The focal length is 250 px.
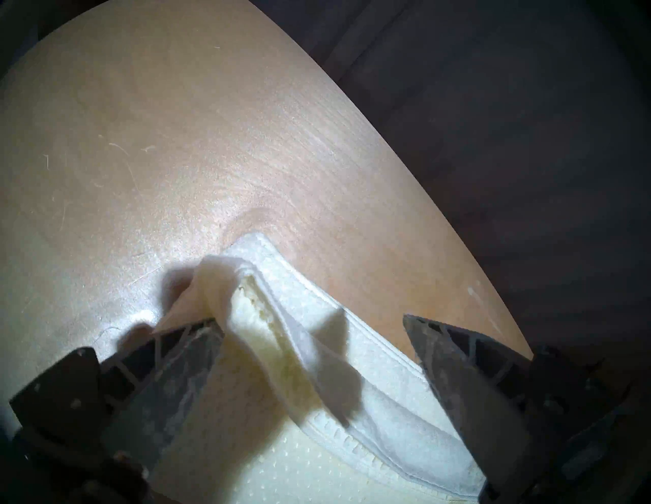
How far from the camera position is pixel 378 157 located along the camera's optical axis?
0.252 m

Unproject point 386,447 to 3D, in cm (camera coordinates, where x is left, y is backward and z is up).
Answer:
(-4.7, -16.0, -14.3)

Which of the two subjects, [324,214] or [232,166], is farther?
[324,214]

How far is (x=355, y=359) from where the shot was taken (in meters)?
0.180

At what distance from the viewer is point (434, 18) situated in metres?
0.486

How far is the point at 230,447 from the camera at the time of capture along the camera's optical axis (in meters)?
0.128

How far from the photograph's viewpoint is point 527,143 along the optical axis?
58.1 cm

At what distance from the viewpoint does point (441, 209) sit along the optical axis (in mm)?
924

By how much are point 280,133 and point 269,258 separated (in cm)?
10.7

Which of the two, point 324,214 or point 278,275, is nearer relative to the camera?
point 278,275

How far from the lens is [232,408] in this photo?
0.445 ft

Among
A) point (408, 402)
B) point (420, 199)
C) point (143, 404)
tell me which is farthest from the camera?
point (420, 199)

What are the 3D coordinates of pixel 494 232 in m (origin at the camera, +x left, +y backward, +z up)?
(-0.632, -0.845, 0.067)

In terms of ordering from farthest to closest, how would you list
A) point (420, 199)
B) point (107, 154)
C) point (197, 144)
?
point (420, 199) > point (197, 144) > point (107, 154)

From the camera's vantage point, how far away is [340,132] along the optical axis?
0.762ft

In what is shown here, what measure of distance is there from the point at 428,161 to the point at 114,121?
871 millimetres

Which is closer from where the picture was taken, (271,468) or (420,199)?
(271,468)

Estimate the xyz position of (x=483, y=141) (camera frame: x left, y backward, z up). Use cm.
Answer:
(-47.3, -65.9, 31.9)

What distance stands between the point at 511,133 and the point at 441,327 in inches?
30.63

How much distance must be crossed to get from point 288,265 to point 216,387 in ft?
0.289

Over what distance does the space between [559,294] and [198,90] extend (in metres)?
1.228

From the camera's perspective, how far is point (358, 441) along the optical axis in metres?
0.150

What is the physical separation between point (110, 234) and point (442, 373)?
17.8cm
